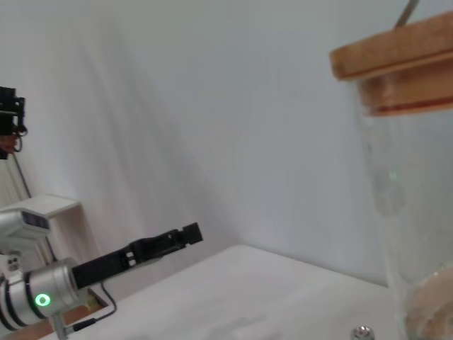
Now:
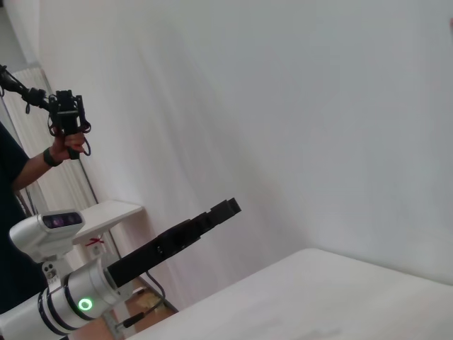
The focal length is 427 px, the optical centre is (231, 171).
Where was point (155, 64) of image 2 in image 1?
[95, 59]
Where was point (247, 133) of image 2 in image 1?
[185, 132]
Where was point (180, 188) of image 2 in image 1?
[118, 184]
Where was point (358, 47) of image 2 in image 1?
[286, 59]
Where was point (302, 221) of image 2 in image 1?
[234, 218]
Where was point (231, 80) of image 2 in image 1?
[171, 80]
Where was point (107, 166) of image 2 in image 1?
[42, 159]
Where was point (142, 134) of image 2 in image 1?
[80, 128]
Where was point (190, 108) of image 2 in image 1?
[130, 105]
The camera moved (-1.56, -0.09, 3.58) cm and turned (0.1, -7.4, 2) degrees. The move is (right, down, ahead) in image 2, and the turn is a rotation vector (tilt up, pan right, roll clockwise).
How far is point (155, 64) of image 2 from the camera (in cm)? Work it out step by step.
In image 1: (95, 59)
Lens distortion: small
Without the rotation = (95, 59) rotated by (-0.1, 7.4, -2) degrees = (150, 67)
Parallax in x = 150 - 155 = -5 px, too small to triangulate
Estimated depth ≈ 124.6 cm
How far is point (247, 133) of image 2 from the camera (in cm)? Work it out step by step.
In image 1: (185, 132)
Lens distortion: small
Without the rotation = (185, 132) rotated by (-0.1, 7.4, -2) degrees = (239, 134)
Parallax in x = 239 - 247 = -8 px, too small to triangulate
Estimated depth ≈ 95.3 cm
